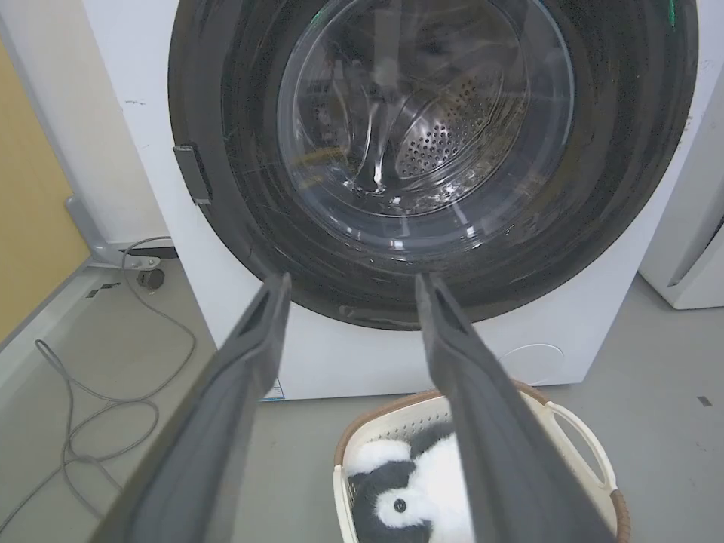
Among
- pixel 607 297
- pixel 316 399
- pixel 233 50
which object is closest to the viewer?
pixel 233 50

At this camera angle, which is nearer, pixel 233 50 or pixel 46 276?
pixel 233 50

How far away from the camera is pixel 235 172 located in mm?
379

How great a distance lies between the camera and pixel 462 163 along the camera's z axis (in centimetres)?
45.0

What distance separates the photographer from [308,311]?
530 mm

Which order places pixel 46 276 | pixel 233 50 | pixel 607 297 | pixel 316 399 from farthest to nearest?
pixel 46 276, pixel 316 399, pixel 607 297, pixel 233 50

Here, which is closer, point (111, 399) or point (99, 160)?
point (111, 399)

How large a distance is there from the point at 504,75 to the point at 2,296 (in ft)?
3.444

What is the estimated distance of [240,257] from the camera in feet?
1.422

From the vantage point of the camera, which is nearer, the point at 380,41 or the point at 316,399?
the point at 380,41

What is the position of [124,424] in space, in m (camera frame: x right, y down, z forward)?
(-0.451, 0.291, 0.686)

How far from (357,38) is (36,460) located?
865 mm

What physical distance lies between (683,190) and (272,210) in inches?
32.47

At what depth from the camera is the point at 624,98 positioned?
0.332 meters

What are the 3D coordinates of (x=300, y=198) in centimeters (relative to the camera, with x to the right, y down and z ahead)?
(-7.4, -8.6, 43.4)

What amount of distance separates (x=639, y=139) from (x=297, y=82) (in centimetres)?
34.4

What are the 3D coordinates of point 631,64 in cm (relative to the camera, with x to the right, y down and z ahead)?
(24.2, -18.6, 31.4)

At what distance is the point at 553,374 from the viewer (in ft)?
2.069

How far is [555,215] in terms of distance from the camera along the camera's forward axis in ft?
1.360

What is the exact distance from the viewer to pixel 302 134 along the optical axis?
15.90 inches

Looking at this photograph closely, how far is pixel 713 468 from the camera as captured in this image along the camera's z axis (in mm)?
541

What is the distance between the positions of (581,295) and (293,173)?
430 millimetres

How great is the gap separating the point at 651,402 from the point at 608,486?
0.342 m
